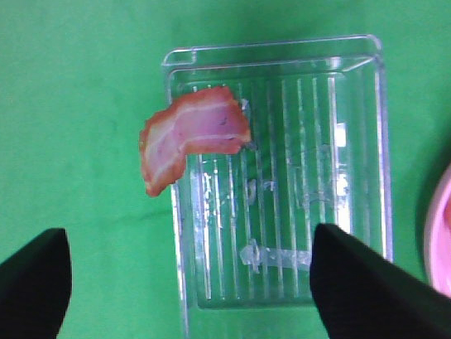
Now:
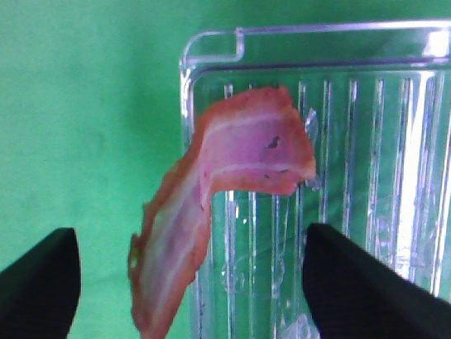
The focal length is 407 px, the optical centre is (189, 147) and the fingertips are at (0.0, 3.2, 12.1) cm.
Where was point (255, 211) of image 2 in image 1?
[216, 168]
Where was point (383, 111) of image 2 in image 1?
[289, 100]
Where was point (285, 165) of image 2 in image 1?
[231, 135]
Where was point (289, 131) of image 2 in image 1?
[232, 113]
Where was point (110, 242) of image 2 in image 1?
[120, 195]
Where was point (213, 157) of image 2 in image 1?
[185, 129]
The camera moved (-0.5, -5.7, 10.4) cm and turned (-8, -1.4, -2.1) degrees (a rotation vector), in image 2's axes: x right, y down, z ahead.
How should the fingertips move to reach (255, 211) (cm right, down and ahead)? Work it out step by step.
In image 1: (216, 168)
Lens distortion: small
Corrected for the turn = (216, 168) rotated by (8, 1.4, 2.1) degrees = (226, 112)
Disparity in y = 112 − 211 = -99 px
Pixels from centre = 112 − 147 = -35 px
Depth = (focal length × move down − pixels from centre × move ahead) ÷ disparity = (407 × (-5.7) − (-35) × 10.4) ÷ (-99) = (-2319.9 − (-364)) ÷ (-99) = -1955.9 ÷ (-99) = 19.8 cm
Right of the camera = (x − centre x) × depth ÷ focal length = (255 − 189) × 19.8 ÷ 407 = 3.2 cm
Down from the camera = (y − centre y) × depth ÷ focal length = (211 − 147) × 19.8 ÷ 407 = 3.1 cm
From the fingertips = (right, down, depth) − fingertips = (3.2, 3.1, 19.8) − (0.0, 3.2, 12.1) = (3.2, -0.1, 7.7) cm
Would the fingertips close on that exact spot? no
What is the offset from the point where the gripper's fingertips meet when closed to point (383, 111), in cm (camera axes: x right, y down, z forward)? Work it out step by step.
In image 1: (289, 100)
Lens distortion: small
Corrected for the turn = (289, 100) rotated by (8, 1.4, 2.1) degrees = (305, 45)
Disparity in x = 305 − 383 = -78 px
Pixels from centre = 305 − 189 = 116 px
Depth = (focal length × move right − pixels from centre × move ahead) ÷ disparity = (407 × (-0.5) − 116 × 10.4) ÷ (-78) = (-203.5 − 1206.4) ÷ (-78) = -1409.9 ÷ (-78) = 18.1 cm
Right of the camera = (x − centre x) × depth ÷ focal length = (383 − 189) × 18.1 ÷ 407 = 8.6 cm
Down from the camera = (y − centre y) × depth ÷ focal length = (111 − 147) × 18.1 ÷ 407 = -1.6 cm
From the fingertips = (right, down, depth) − fingertips = (8.6, -1.6, 18.1) − (0.0, 3.2, 12.1) = (8.6, -4.8, 6.0) cm
Would the fingertips close on that exact spot? no
